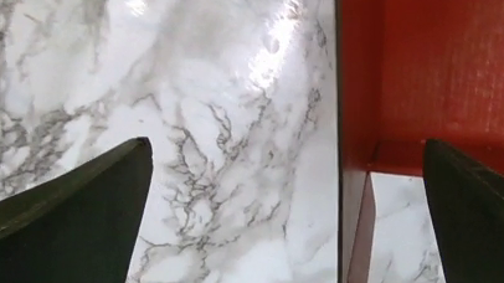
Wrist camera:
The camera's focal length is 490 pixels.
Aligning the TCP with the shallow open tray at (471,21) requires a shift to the right.
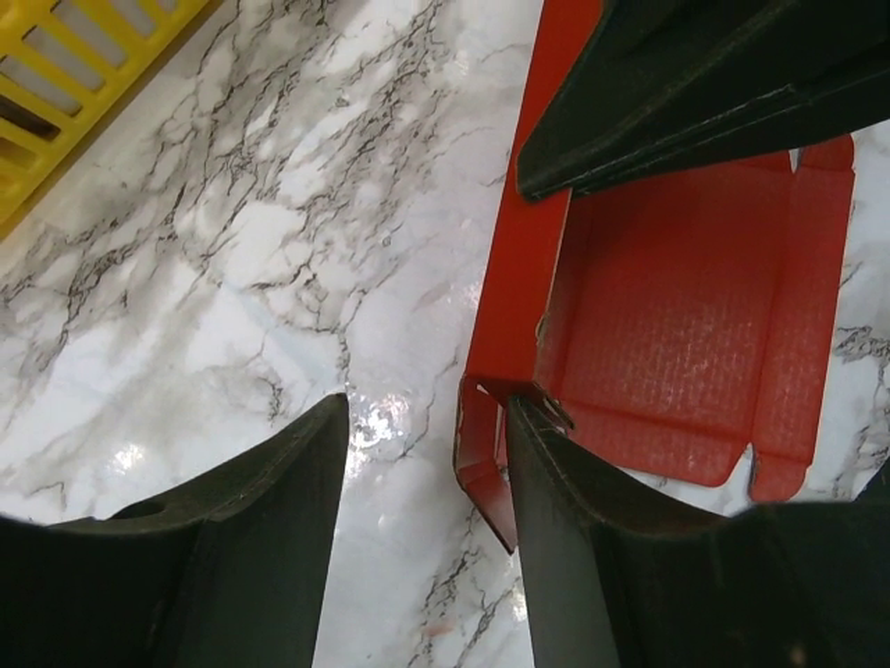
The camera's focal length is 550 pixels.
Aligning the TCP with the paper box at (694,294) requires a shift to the right.
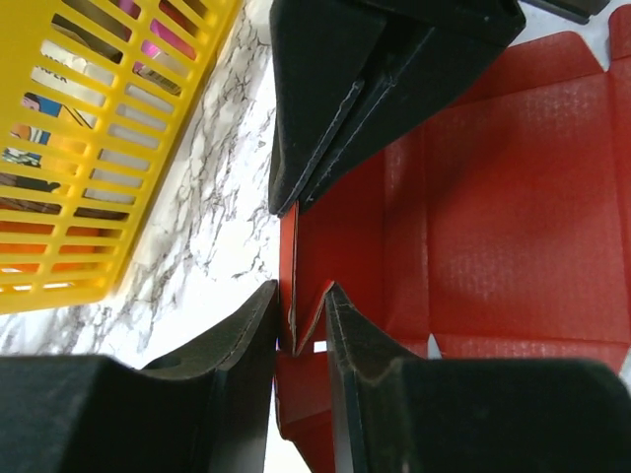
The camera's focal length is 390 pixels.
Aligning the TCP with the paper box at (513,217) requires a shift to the right.
